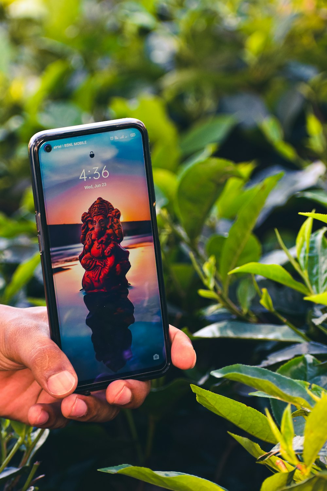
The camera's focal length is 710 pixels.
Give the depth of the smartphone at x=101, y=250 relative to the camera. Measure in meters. The smartphone at x=101, y=250 has a depth from the camera of 0.451 meters.
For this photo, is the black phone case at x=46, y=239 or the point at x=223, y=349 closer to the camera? For the black phone case at x=46, y=239 versus the point at x=223, y=349, closer to the camera is the black phone case at x=46, y=239.
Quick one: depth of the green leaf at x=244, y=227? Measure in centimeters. From the lens, the green leaf at x=244, y=227 is about 46.3 centimeters away.
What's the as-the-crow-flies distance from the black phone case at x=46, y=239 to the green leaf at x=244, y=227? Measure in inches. As the crow flies, the black phone case at x=46, y=239 to the green leaf at x=244, y=227 is 5.0 inches.
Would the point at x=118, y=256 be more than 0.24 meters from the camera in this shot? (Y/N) Y
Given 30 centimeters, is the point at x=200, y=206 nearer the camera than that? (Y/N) N
